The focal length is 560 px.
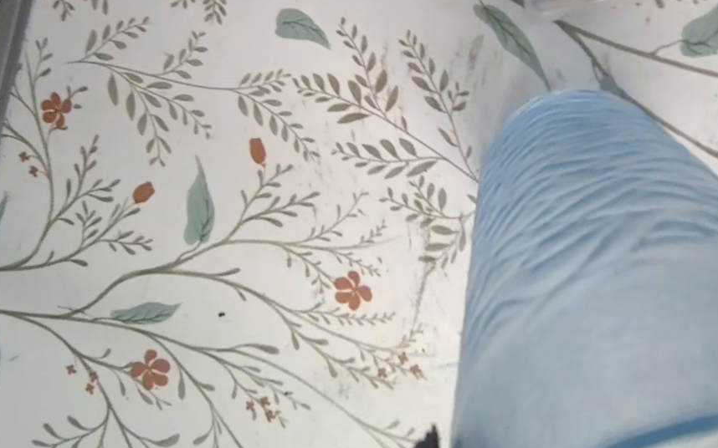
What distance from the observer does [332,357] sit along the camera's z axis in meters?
0.238

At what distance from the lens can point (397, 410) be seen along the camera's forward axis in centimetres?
23.5

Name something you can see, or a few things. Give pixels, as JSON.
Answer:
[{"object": "translucent blue tumbler", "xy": [646, 308]}]

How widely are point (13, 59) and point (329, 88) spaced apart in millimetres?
133

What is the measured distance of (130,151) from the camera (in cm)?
24.4

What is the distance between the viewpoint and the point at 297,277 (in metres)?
0.236

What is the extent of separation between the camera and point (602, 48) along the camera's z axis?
19.2 cm

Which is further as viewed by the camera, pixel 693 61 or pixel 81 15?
pixel 81 15

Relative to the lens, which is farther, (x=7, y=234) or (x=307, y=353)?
(x=7, y=234)

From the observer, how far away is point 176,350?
0.253 metres

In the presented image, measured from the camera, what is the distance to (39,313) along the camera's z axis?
26.5 cm

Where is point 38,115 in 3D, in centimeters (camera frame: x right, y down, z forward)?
(-12.8, -4.3, 25.1)

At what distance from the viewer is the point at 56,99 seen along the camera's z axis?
0.813ft

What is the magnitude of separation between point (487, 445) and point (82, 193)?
8.64 inches

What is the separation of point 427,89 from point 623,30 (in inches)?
3.01

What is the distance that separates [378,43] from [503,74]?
4.9 cm

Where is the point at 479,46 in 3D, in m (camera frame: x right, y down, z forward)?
(0.046, -0.063, 0.203)

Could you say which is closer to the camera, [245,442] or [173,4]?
[173,4]
